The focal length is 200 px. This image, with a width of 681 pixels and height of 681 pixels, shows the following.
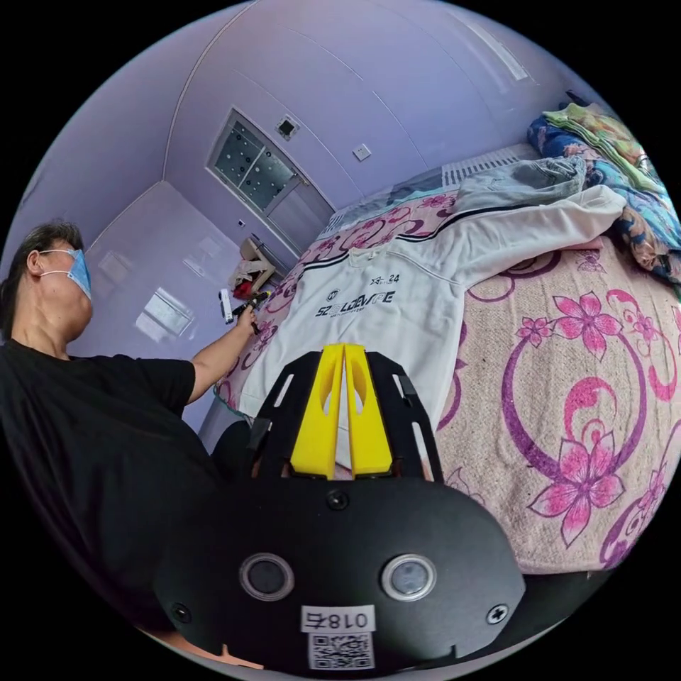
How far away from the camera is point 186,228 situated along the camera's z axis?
2.132 m

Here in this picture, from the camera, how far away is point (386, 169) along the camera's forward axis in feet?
3.762

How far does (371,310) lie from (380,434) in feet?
1.528

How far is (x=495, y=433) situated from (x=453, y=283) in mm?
302

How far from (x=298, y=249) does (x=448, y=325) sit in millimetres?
2417

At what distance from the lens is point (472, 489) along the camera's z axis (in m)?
0.185

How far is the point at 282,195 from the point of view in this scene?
1.702m

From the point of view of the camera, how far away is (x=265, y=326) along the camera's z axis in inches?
37.21

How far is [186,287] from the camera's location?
7.420 feet

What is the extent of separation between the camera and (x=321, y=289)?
30.37 inches

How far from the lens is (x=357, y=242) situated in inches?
34.39

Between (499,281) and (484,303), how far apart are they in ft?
0.229

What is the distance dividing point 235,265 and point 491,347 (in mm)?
3267

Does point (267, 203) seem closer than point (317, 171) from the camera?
No

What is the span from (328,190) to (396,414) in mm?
2032

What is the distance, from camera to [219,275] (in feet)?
8.338

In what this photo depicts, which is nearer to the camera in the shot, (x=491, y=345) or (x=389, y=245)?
(x=491, y=345)

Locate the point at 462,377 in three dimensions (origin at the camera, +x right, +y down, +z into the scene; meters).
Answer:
(0.200, 0.047, 0.291)

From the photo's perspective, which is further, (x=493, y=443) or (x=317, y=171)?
(x=317, y=171)

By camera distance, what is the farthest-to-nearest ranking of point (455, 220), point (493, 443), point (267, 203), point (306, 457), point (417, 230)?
point (267, 203) > point (417, 230) > point (455, 220) > point (493, 443) > point (306, 457)

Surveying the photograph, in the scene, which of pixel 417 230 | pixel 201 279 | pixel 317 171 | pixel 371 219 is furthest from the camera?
pixel 201 279

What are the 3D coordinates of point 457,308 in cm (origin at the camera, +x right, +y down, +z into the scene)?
(22.3, -7.5, 33.8)

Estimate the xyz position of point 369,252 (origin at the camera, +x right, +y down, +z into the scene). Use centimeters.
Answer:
(11.4, -36.8, 71.8)
